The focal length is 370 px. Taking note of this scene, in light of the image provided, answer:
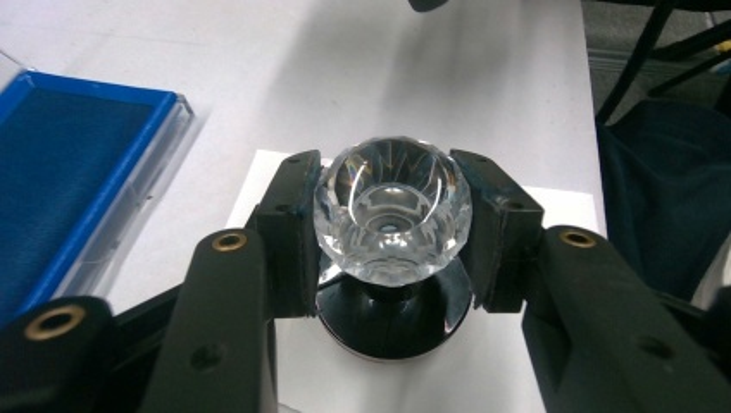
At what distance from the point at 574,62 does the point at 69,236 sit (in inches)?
9.64

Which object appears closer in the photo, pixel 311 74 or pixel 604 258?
pixel 604 258

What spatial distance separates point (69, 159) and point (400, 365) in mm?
160

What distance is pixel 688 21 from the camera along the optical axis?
126.3 centimetres

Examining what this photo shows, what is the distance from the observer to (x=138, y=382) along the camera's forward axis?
6.2 centimetres

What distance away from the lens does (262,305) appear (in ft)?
0.20

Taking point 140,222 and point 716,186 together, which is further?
point 716,186

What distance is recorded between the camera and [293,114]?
18.4 cm

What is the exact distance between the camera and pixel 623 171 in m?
0.22

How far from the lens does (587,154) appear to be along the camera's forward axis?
0.17m

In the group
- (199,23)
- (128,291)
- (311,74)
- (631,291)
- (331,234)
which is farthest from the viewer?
(199,23)

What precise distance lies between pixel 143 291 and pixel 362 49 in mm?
159

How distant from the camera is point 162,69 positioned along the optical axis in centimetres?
20.4

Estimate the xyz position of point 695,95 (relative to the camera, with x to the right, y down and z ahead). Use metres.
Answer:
(0.996, -0.333, 1.113)

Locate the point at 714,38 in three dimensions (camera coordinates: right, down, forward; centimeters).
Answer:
(102.3, -49.0, 108.7)

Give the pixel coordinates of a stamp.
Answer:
[393,226]

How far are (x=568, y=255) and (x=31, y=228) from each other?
0.597 feet

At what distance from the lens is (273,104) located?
0.19 metres
